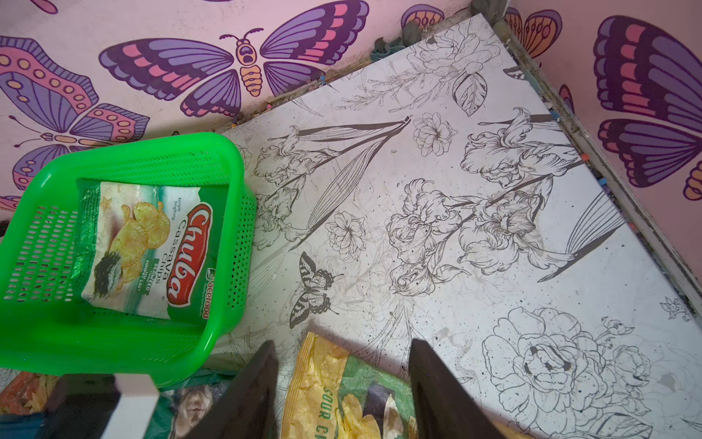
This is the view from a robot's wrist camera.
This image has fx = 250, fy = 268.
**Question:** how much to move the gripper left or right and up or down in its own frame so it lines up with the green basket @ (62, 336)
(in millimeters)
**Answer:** In the gripper frame, pointing the fingers straight at the green basket @ (62, 336) calls for a shift of 366 millimeters left and 184 millimeters down.

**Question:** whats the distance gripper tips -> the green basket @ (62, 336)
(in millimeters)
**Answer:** Right now, the green basket @ (62, 336) is 438 millimeters from the gripper tips.

